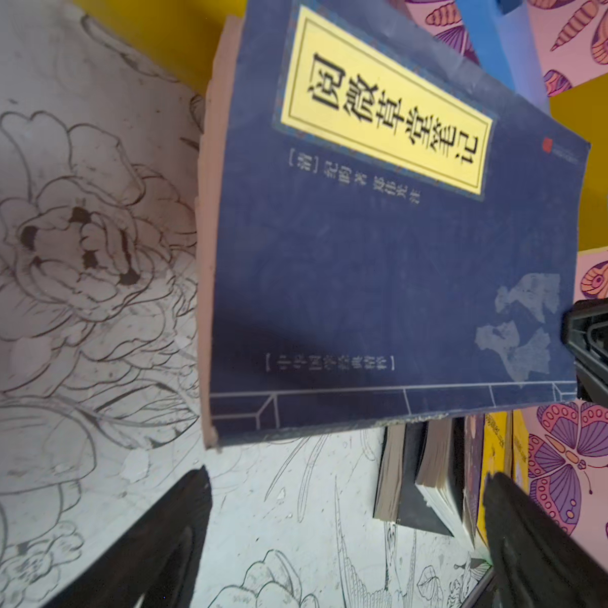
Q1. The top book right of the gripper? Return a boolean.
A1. True

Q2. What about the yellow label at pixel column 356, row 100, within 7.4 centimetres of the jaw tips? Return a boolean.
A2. False

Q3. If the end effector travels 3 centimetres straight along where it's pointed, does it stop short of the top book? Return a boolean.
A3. True

